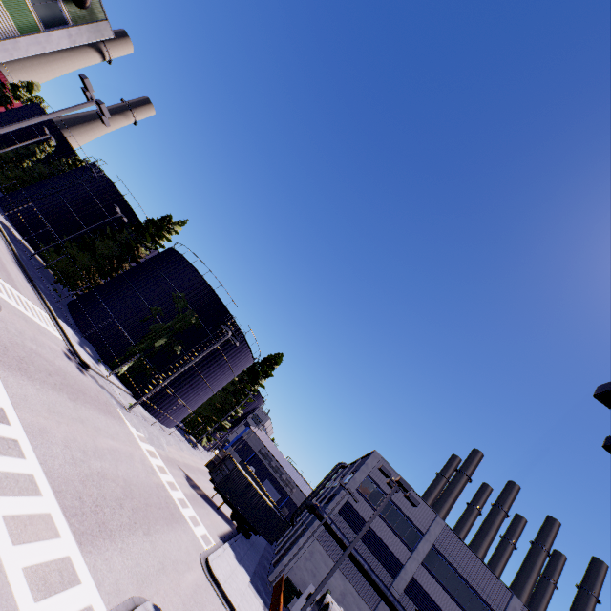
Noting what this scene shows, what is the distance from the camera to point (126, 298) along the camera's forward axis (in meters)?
31.1

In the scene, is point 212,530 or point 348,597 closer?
point 212,530

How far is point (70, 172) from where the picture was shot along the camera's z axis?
137 feet

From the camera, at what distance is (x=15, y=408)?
1134cm

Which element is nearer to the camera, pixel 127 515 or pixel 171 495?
pixel 127 515

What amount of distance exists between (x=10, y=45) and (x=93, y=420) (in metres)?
23.7

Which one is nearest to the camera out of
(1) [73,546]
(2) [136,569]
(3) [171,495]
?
(1) [73,546]

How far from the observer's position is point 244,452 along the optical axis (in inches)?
2940

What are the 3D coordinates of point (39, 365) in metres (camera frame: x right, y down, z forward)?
(-13.80, 3.10, 15.85)

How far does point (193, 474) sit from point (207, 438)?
12.8m

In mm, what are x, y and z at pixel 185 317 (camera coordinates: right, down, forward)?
(-12378, 1233, 31562)

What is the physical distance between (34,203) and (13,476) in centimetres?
4208

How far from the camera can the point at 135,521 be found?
13391 mm

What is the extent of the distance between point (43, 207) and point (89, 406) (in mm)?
33166

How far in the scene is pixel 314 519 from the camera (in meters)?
32.5

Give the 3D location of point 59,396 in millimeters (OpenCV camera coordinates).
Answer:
(-12372, 4588, 15375)

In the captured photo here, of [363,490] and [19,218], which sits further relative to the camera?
[19,218]

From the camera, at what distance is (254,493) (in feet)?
98.2

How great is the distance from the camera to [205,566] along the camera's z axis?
16703mm

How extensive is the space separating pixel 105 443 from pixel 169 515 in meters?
5.54

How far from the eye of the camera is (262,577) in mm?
25750

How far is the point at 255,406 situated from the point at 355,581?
1224 inches

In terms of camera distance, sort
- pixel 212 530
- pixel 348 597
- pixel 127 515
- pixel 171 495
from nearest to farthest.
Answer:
pixel 127 515, pixel 171 495, pixel 212 530, pixel 348 597
